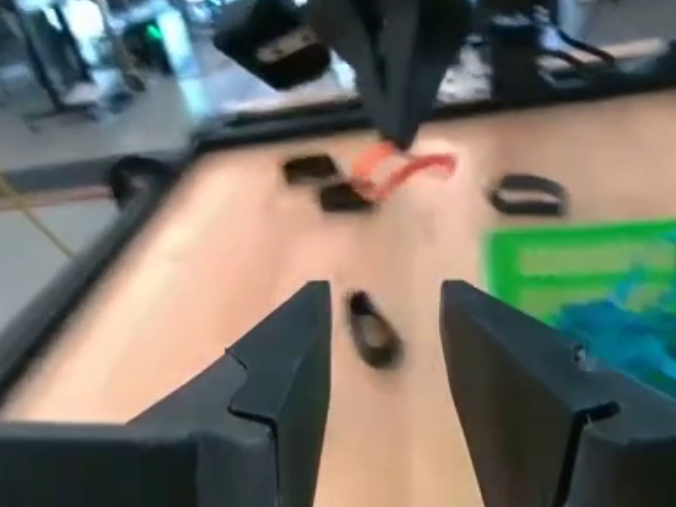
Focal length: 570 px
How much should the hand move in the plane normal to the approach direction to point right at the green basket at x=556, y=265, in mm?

Move the gripper 107 millimeters right and 74 millimeters down.

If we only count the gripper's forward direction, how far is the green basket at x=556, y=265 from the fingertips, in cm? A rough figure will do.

18 centimeters in the pointing direction.

